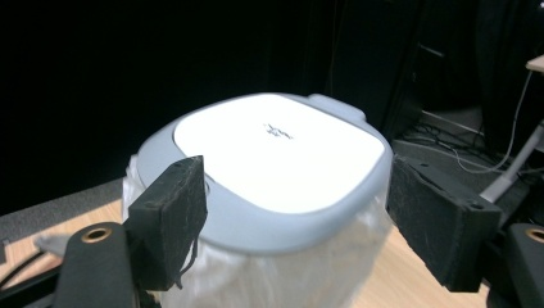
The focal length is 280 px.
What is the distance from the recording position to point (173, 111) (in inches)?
53.51

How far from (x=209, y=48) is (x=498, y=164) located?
1832 mm

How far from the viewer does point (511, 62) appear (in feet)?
5.021

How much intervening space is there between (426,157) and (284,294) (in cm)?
192.1

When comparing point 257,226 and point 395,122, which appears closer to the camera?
point 257,226

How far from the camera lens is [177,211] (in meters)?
0.074

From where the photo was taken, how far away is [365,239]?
235 mm

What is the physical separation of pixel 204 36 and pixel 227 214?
49.31 inches

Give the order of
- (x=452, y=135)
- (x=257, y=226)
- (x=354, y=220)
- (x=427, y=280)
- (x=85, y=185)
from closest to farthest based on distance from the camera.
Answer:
(x=257, y=226) → (x=354, y=220) → (x=427, y=280) → (x=85, y=185) → (x=452, y=135)

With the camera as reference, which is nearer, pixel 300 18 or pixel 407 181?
pixel 407 181

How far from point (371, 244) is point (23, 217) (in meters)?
1.508

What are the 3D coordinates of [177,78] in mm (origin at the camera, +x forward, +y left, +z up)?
(1283, 434, 344)

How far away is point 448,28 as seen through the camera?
1662mm

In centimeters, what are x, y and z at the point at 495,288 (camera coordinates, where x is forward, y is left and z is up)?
(6.1, -4.9, -3.0)

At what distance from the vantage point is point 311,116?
0.309 meters

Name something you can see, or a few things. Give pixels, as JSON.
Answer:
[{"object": "lid", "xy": [276, 148]}]

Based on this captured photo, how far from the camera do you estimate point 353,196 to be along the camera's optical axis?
0.200m

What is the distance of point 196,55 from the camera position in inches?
50.58
